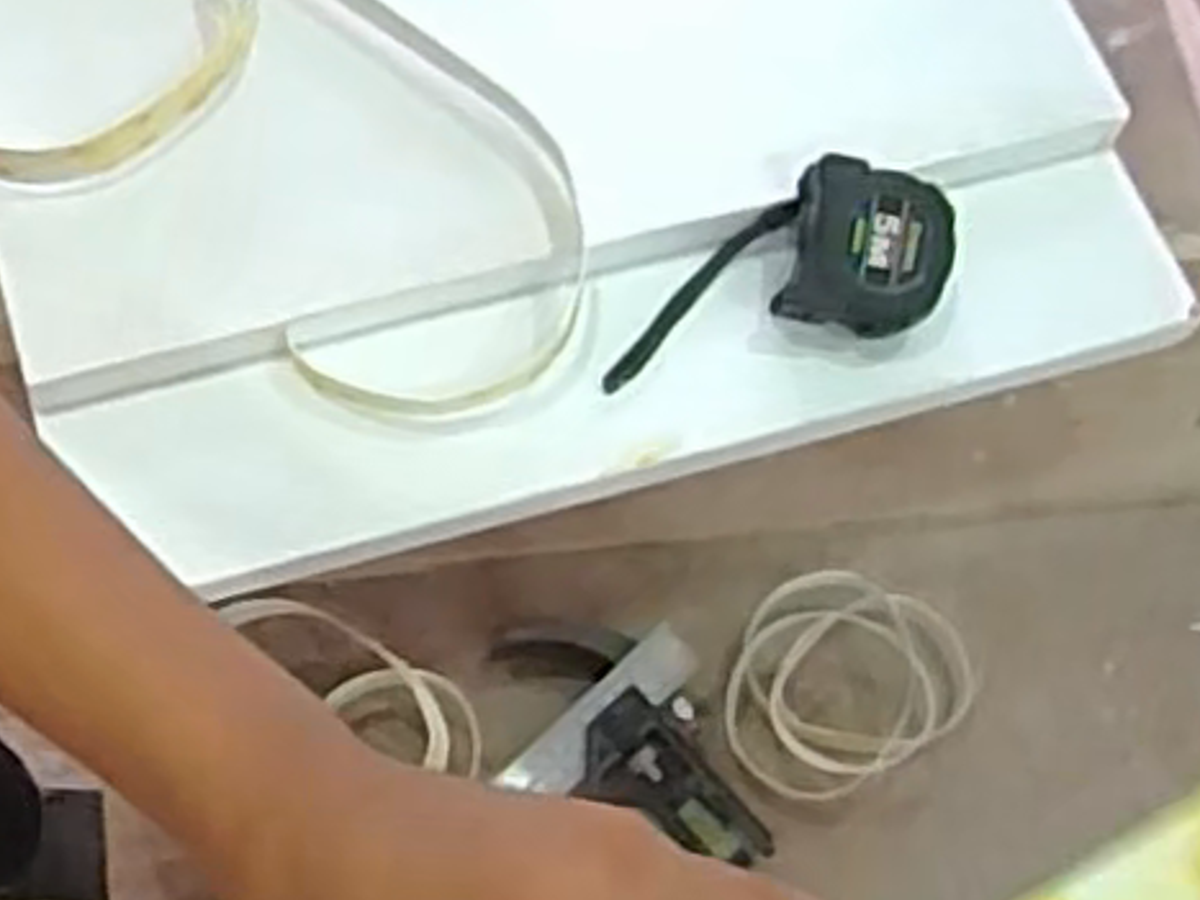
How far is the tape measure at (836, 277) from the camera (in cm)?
70.1
